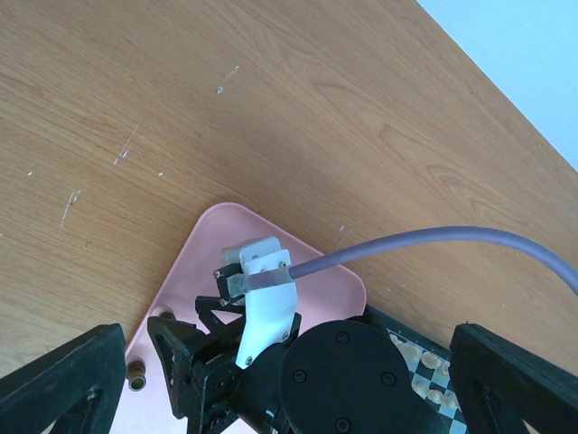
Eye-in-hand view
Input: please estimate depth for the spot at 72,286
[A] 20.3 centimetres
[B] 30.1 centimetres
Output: [B]
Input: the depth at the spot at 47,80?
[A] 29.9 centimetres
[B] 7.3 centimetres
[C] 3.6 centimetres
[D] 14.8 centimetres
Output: [A]
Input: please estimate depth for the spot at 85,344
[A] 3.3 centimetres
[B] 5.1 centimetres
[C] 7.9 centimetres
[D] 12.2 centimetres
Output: [C]
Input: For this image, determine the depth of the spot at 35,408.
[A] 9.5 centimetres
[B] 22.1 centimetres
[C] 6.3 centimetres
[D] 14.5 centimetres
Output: [C]
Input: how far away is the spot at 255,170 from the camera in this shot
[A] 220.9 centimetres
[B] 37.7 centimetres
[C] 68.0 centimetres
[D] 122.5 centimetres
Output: [B]
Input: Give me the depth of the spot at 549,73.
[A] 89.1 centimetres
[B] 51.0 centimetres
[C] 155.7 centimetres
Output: [B]
